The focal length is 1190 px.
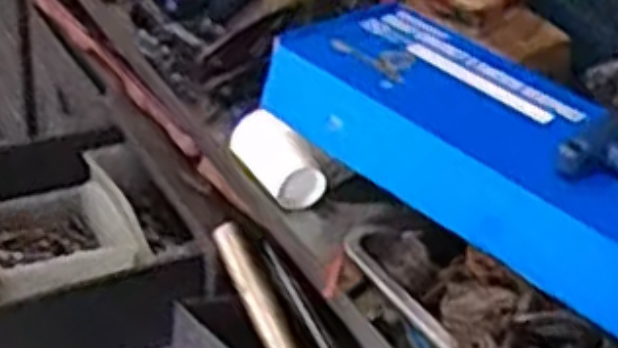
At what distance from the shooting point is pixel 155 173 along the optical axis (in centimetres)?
144.4

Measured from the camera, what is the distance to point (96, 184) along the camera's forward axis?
1.47 meters

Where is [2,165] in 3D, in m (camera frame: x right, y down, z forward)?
(-0.369, -0.010, 1.458)

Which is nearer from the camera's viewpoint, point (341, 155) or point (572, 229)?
point (572, 229)

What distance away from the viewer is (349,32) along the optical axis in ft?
3.54

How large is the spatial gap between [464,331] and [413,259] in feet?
0.38

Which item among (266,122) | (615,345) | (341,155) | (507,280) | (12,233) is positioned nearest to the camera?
(615,345)

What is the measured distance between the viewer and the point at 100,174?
4.822 feet

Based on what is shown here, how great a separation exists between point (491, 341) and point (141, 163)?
2.355 ft

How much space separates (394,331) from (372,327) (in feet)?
0.06

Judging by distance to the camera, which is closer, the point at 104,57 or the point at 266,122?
the point at 266,122

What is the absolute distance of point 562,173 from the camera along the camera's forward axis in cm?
88.7

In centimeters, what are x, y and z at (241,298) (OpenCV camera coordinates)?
(-7.0, 12.9, 123.8)

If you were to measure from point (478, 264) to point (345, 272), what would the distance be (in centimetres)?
14.3

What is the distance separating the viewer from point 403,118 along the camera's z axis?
957 millimetres

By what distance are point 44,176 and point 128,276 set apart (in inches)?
10.54

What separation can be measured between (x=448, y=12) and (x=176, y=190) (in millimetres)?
379

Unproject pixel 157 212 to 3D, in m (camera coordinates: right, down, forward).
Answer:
(-0.184, 0.047, 1.455)

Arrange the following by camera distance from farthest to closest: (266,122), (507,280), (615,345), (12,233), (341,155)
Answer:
(12,233)
(266,122)
(341,155)
(507,280)
(615,345)

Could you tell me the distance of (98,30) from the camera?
161.5 cm

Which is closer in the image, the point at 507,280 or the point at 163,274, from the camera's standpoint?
the point at 507,280

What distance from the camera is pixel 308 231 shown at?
3.830ft

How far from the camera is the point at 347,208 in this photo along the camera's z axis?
113.6cm
